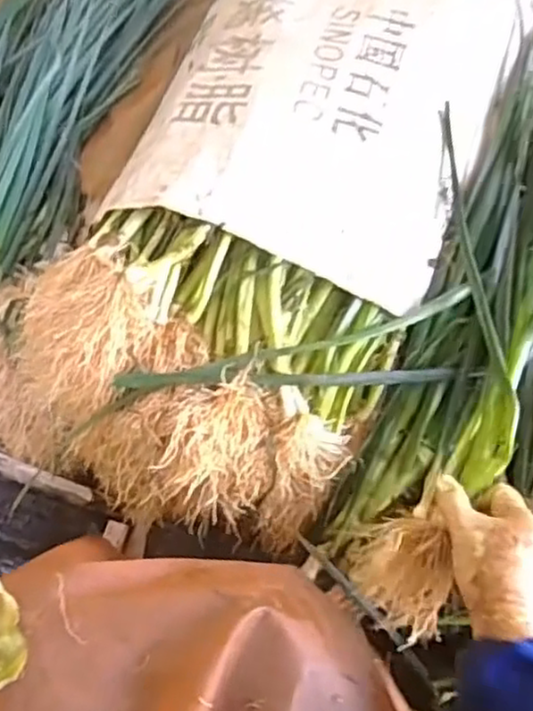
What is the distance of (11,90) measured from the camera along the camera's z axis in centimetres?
85.0

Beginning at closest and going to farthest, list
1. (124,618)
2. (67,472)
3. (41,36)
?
(124,618) < (67,472) < (41,36)

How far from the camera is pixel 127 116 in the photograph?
866 millimetres

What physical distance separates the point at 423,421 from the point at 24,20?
73.8cm

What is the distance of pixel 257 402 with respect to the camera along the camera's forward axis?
1.970 ft

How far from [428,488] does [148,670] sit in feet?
0.882

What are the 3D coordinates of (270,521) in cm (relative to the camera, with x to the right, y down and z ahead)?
(0.4, 15.7, 65.0)

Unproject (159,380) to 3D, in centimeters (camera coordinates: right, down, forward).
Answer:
(-9.5, 2.3, 61.3)

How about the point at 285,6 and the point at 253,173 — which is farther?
the point at 285,6

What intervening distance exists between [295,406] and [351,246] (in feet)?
0.521

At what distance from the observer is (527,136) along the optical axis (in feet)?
2.325

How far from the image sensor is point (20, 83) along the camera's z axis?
84.7cm

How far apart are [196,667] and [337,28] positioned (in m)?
0.628

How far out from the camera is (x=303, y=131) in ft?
2.227

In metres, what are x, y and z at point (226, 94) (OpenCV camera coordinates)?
(-0.041, -0.258, 0.711)

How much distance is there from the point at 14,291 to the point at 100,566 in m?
0.377

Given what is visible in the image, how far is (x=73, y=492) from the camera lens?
0.782 m

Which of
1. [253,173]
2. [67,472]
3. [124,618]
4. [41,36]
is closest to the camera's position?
[124,618]

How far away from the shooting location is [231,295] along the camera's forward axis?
25.73 inches

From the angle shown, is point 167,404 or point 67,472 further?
point 67,472

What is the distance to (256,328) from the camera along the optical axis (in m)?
0.632

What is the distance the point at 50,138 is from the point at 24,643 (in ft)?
1.921

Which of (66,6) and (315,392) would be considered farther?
(66,6)
